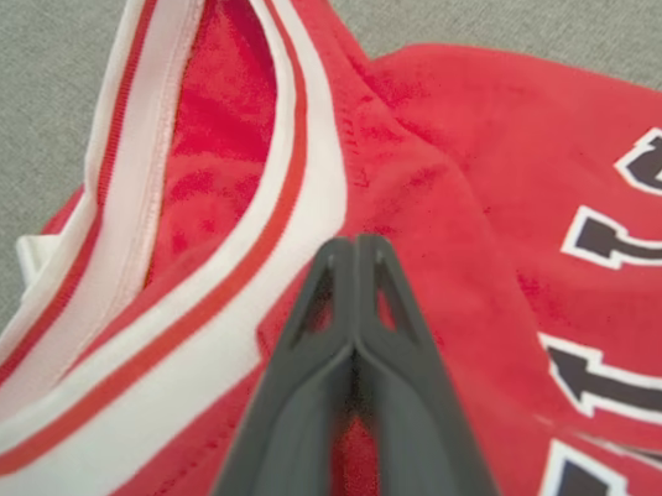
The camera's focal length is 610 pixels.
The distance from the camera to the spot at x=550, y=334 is 13 cm.
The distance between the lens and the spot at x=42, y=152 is 22 cm.
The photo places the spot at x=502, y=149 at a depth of 15 cm.
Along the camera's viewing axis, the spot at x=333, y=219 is 13 cm out.
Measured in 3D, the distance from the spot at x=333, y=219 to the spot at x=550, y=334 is 5 cm.
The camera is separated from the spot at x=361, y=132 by 15 cm.
